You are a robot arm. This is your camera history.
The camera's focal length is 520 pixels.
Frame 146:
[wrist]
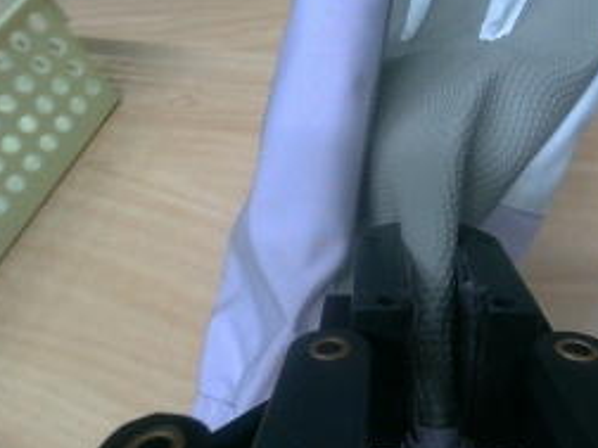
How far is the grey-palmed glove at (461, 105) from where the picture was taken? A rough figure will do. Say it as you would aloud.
ninety-eight millimetres
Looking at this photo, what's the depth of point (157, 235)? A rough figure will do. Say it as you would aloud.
two hundred eighty-two millimetres
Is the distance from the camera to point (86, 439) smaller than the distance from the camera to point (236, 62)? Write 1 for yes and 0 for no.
1
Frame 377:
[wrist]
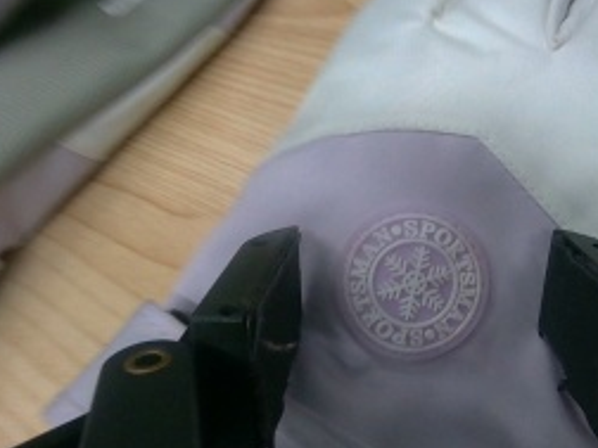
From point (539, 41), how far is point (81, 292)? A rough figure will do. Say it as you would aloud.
one hundred forty millimetres
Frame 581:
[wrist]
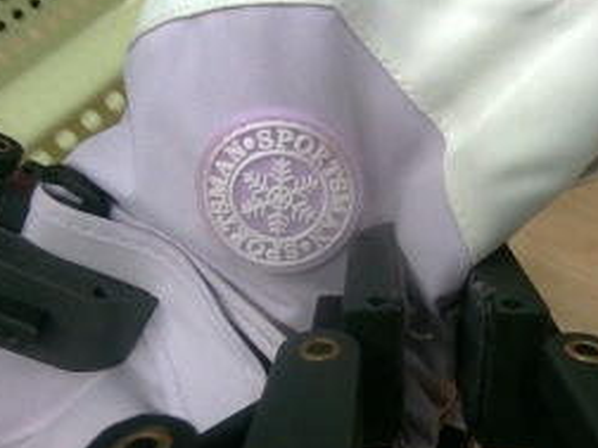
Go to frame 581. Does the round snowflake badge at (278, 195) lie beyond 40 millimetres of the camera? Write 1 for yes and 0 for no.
1
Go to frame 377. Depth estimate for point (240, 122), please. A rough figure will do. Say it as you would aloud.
one hundred seventy-six millimetres
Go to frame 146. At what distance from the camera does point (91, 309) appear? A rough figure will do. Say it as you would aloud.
two hundred sixty-nine millimetres
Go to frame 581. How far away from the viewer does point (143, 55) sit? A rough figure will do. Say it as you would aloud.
ninety millimetres
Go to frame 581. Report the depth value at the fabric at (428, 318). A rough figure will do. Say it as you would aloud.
ninety millimetres
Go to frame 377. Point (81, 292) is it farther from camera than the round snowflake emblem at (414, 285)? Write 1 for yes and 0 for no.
1
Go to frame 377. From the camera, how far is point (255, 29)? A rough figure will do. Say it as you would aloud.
one hundred ninety-six millimetres
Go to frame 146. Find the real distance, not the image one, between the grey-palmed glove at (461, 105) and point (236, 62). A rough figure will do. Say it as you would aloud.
two hundred sixty-eight millimetres
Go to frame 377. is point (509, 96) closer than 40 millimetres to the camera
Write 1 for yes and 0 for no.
0
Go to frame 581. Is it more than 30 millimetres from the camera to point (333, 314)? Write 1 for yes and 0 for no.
1
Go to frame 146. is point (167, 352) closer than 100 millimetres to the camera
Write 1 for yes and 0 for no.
0
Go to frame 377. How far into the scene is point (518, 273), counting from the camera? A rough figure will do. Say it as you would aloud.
eighty-nine millimetres
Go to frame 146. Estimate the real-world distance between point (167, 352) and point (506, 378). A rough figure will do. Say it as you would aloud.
one hundred ninety-four millimetres
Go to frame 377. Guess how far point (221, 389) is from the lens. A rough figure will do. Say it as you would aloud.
sixty-six millimetres
